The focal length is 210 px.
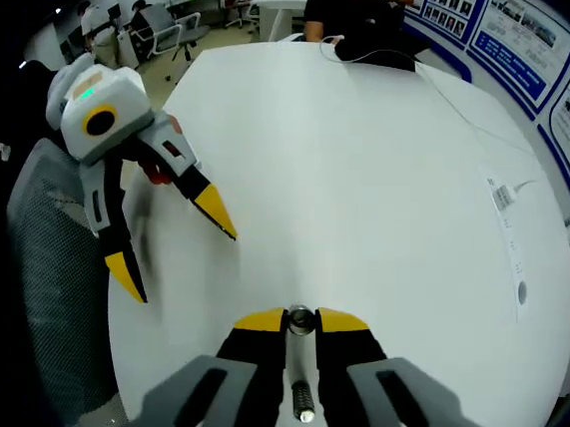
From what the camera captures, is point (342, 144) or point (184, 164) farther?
point (342, 144)

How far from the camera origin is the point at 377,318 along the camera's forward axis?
168 millimetres

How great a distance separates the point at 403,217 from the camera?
0.21m

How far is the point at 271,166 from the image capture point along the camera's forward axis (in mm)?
242

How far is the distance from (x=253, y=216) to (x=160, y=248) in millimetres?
110

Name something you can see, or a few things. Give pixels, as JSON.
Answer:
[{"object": "spring", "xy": [300, 399]}]

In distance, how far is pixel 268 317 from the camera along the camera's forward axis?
89 mm

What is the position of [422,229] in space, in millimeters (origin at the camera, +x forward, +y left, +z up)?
(206, -158, -20)

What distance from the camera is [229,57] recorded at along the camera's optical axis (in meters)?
0.39

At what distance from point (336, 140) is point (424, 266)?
0.19 metres

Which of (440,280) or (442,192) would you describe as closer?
(440,280)

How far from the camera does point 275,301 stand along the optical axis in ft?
0.58

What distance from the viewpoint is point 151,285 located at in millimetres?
180

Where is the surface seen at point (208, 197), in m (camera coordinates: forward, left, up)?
(0.155, 0.059, 0.012)

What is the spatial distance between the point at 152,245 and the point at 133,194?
87 millimetres

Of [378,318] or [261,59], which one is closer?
[378,318]

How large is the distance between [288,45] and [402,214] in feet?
1.64

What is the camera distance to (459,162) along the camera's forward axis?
0.838 feet
